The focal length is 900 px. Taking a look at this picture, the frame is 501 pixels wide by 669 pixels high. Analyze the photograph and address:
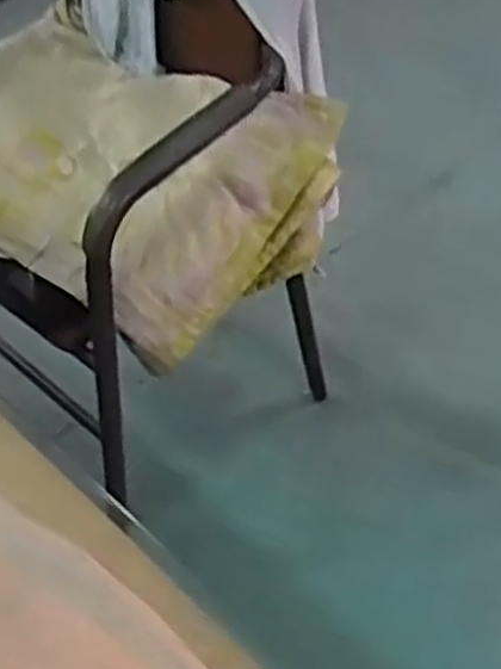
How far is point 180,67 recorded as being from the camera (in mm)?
1323

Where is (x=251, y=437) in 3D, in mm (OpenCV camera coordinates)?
(1, 196, 1689)

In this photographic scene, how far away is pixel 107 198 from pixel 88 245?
0.270 ft

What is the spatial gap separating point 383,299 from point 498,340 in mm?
233

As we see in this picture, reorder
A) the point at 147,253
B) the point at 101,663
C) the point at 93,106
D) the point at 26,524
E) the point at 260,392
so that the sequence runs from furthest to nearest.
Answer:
the point at 260,392 → the point at 93,106 → the point at 147,253 → the point at 26,524 → the point at 101,663

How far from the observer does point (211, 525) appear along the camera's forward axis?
162.4 cm

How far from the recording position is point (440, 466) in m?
1.733

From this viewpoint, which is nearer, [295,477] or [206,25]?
[206,25]

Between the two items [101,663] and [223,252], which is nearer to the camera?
[101,663]

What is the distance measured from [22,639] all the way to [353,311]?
128.6 centimetres

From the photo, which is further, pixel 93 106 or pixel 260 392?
pixel 260 392

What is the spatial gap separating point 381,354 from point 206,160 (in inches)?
27.30

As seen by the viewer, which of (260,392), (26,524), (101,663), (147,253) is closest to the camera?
(101,663)

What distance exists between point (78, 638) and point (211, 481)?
41.99 inches

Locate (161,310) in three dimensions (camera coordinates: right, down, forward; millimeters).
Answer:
(-116, -28, 1194)

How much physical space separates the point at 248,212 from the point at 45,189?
0.282 metres

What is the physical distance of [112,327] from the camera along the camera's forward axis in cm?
113.7

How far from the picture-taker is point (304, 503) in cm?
169.5

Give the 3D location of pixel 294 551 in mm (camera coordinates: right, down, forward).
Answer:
(83, 415, 1672)

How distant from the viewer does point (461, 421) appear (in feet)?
5.686

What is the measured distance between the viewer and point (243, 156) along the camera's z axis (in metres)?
1.195

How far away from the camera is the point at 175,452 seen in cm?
164.1

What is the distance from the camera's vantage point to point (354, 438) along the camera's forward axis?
172.5 centimetres
